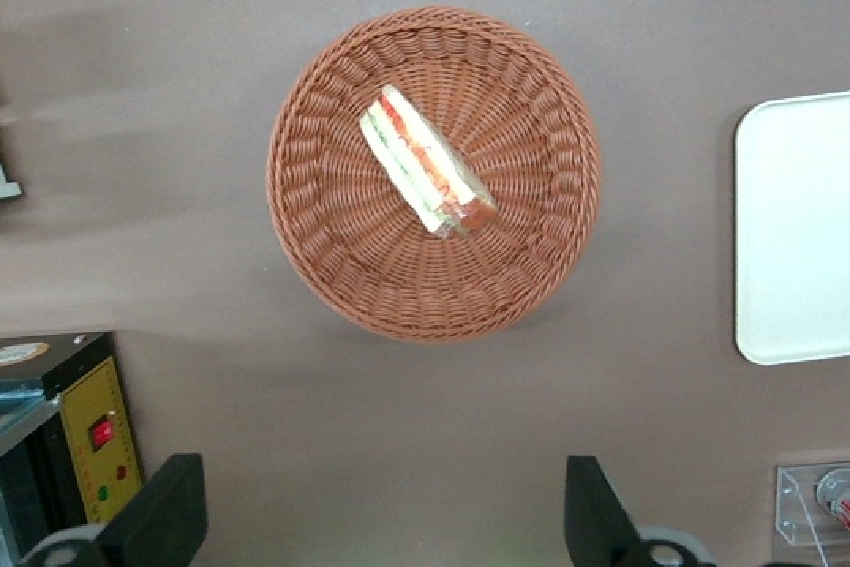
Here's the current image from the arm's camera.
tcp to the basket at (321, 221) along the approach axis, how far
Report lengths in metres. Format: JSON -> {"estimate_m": 0.44}
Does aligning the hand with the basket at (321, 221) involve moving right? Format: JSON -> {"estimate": false}
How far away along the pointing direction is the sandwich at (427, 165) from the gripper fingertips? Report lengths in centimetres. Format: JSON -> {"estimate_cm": 34}
